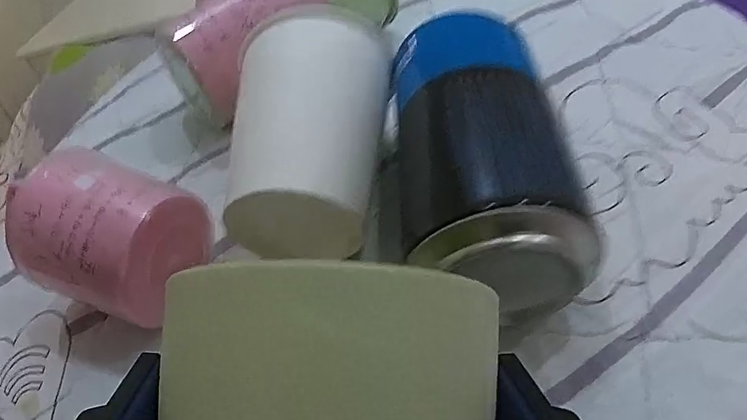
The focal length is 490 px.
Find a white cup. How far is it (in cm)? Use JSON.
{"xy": [315, 71], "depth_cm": 17.7}
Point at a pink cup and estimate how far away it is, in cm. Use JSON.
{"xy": [98, 232], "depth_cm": 15.9}
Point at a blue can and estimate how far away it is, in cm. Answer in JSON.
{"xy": [495, 208], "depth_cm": 12.3}
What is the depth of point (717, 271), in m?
0.144
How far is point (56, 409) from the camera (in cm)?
17.5
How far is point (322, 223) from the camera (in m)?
0.167
